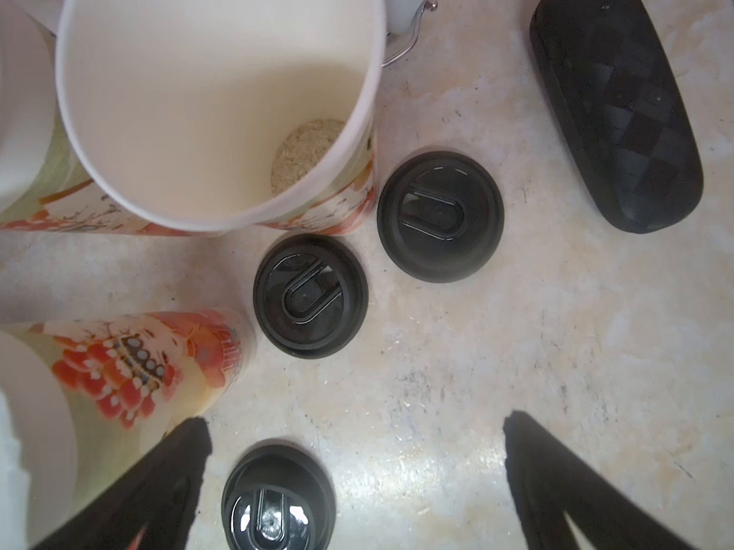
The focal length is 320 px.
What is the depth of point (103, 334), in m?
0.14
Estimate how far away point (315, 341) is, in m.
0.23
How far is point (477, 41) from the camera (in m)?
0.24
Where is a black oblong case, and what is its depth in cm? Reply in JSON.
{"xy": [596, 44], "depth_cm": 19.3}
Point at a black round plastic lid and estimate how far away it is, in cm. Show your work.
Position in the image: (442, 205)
Edge pixels: (377, 216), (503, 216)
Apparent span = 503 − 377 = 126 px
Real span ≈ 8.7 cm
Distance from the camera = focal length × real span ÷ apparent span = 320 × 8.7 ÷ 126 = 22.1 cm
